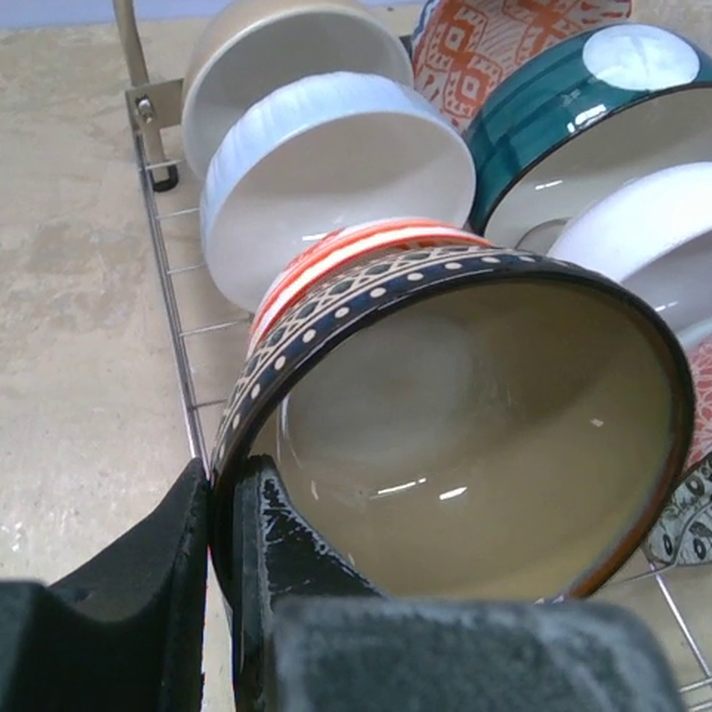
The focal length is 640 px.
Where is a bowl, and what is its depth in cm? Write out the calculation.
Position in the image: (340, 156)
Opposite edges: (200, 228), (447, 123)
Size in the image = √((447 - 200)² + (228 - 123)²) = 268 px
True size ≈ 10.2 cm
Distance = focal length × true size / size in the image = 640 × 10.2 / 268 = 24.4 cm
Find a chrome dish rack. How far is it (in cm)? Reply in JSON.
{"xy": [209, 333], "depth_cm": 35.5}
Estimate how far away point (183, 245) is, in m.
0.39
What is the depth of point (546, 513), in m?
0.17
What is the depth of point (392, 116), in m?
0.23
